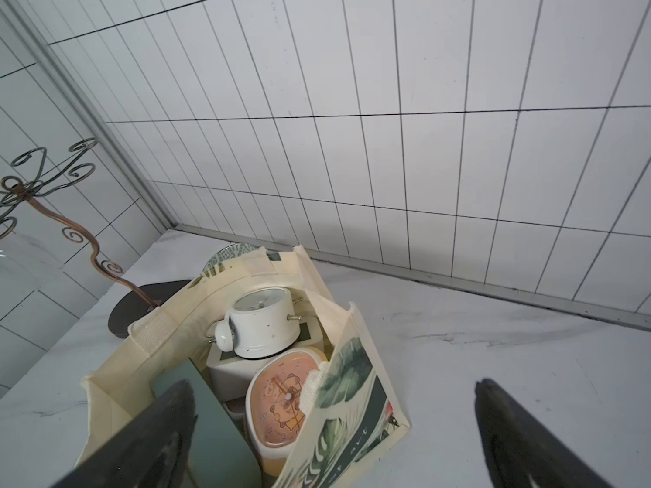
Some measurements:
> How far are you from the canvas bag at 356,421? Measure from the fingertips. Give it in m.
It measures 0.225 m.
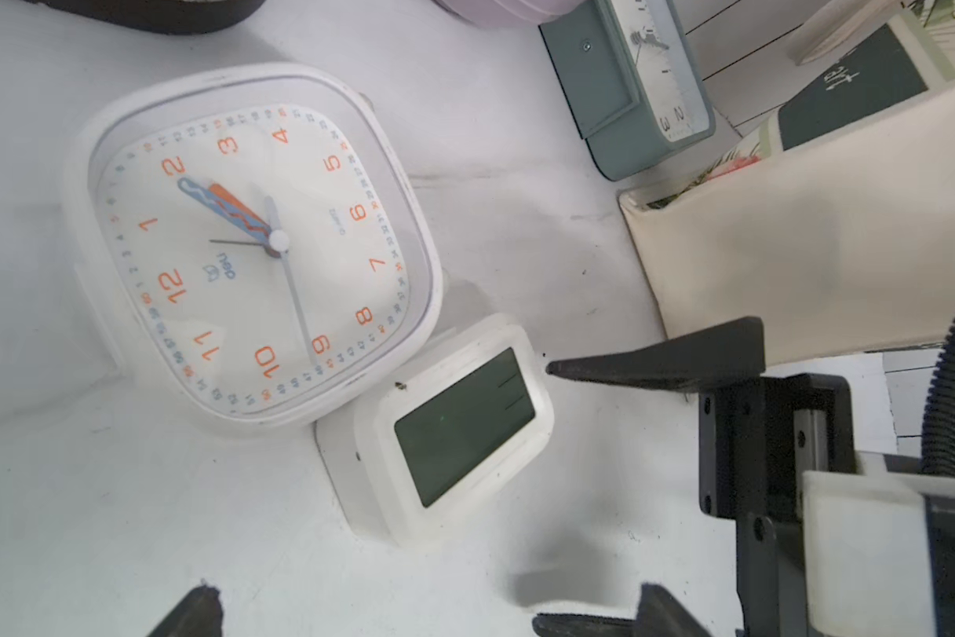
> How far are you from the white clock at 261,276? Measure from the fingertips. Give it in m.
It measures 0.088 m.
